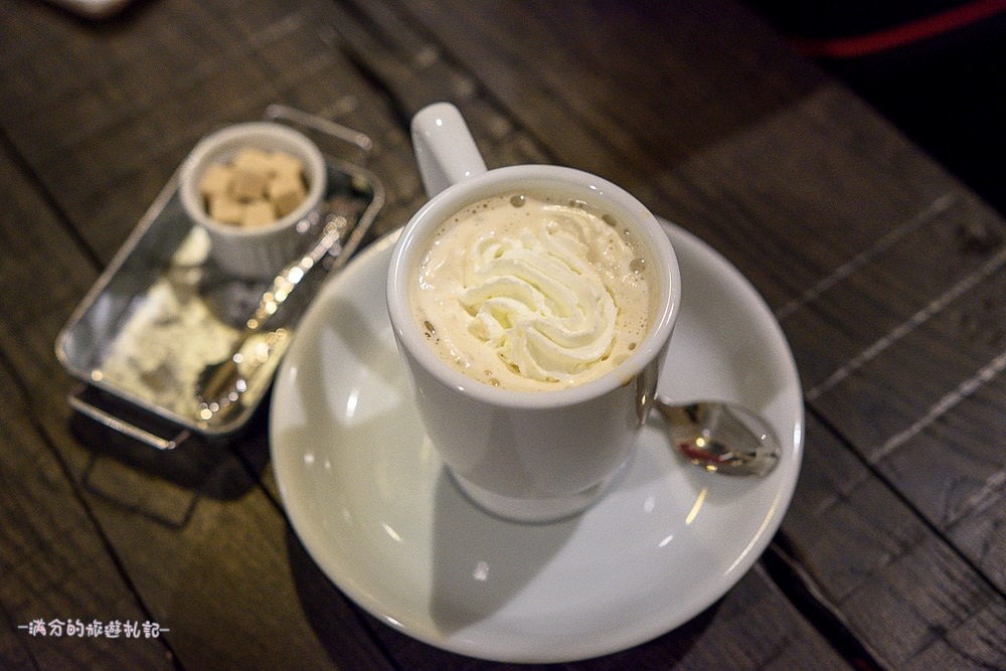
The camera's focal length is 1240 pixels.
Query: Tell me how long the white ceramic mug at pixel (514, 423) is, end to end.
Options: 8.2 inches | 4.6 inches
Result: 4.6 inches
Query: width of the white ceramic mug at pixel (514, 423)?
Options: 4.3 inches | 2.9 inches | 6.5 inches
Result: 2.9 inches
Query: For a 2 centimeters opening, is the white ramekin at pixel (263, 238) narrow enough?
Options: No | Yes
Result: No
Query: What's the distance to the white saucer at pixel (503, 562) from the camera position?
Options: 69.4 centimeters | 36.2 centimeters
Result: 36.2 centimeters
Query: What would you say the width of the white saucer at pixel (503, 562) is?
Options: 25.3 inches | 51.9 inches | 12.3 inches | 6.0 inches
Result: 6.0 inches
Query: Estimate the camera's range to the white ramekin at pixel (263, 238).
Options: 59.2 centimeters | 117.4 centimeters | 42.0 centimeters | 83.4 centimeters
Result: 42.0 centimeters
